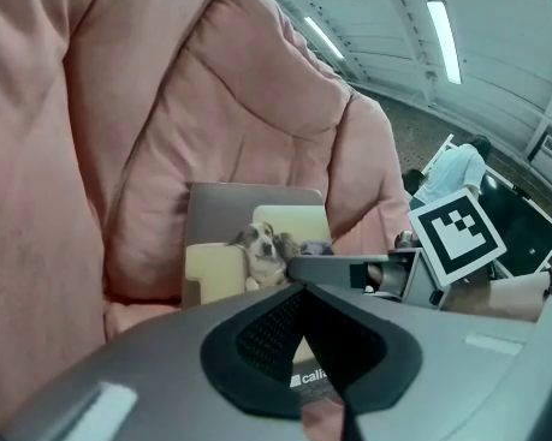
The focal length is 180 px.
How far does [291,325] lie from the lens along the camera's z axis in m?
0.101

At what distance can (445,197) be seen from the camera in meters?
0.114

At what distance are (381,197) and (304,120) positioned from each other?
23.6 cm

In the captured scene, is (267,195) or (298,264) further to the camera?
(267,195)

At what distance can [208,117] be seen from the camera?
206 millimetres

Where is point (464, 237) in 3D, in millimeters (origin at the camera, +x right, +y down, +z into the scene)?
(141, 18, 96)

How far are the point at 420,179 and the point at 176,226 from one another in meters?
2.506

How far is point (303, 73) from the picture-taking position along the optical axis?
0.246m

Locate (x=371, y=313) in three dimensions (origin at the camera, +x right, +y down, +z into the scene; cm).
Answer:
(4.1, 4.3, 7.2)

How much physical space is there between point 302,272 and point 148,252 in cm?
16.0

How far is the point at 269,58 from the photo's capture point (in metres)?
0.210

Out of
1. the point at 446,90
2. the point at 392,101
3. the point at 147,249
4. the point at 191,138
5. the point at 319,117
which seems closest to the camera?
the point at 147,249

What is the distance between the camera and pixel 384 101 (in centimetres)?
321.9

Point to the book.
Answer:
[242,242]

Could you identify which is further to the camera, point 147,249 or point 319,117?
point 319,117

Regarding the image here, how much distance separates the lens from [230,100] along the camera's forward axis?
22.2cm

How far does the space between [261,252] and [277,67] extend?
269 mm

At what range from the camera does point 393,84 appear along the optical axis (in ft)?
9.705
